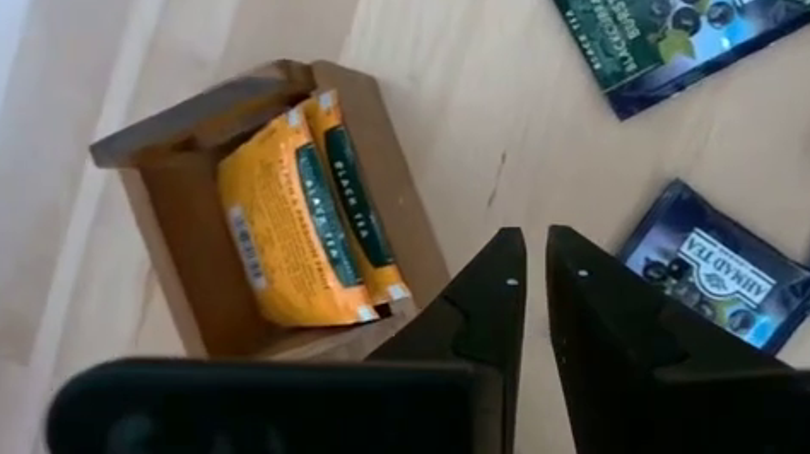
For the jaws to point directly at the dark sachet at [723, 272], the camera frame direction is down.
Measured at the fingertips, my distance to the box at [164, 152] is 12.3 cm.
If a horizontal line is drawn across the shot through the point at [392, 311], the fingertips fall above it.
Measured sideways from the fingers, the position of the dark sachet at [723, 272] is 7.9 cm to the right.
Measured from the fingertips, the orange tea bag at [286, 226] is 9.3 cm away.
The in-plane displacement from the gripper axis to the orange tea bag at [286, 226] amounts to 6.7 cm to the left and 2.3 cm down.
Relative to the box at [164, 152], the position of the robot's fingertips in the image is lower.
